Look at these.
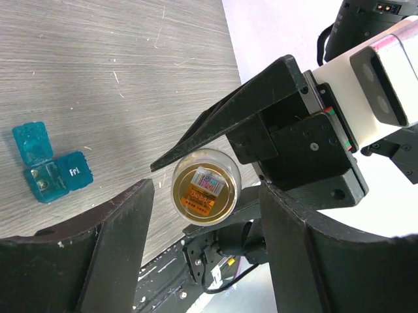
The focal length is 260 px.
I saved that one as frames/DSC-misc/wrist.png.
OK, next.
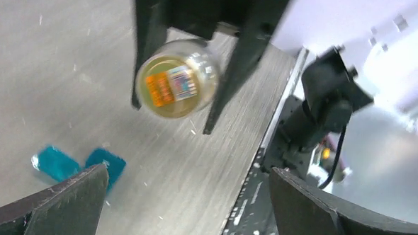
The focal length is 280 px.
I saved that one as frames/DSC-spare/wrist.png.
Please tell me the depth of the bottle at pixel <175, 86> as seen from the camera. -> Depth: 0.158 m.
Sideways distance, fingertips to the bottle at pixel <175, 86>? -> For the bottle at pixel <175, 86>: 0.007 m left.
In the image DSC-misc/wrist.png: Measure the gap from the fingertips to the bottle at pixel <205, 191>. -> About 0.004 m from the bottle at pixel <205, 191>.
